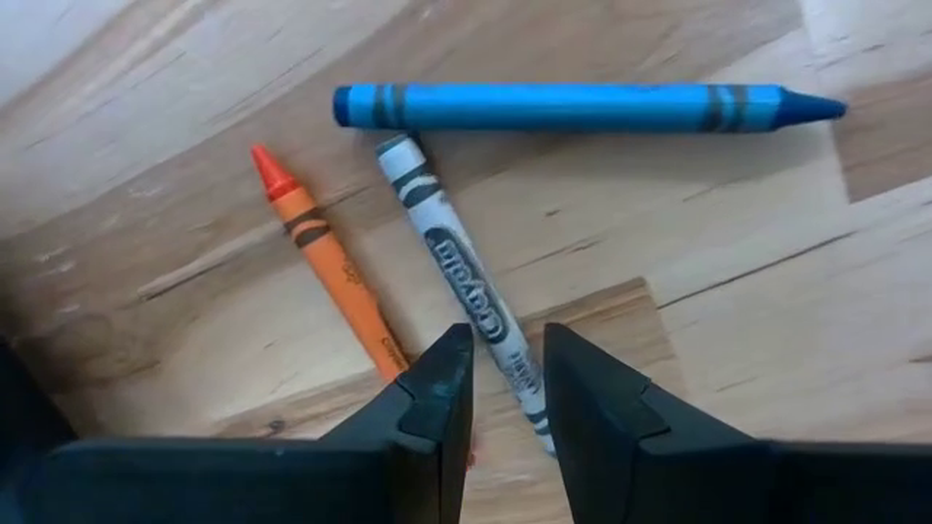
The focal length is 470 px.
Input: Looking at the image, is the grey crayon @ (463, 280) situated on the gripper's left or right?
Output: Left
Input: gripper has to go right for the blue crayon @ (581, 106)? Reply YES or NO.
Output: YES
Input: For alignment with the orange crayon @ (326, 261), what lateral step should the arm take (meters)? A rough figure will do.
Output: Left 0.04 meters
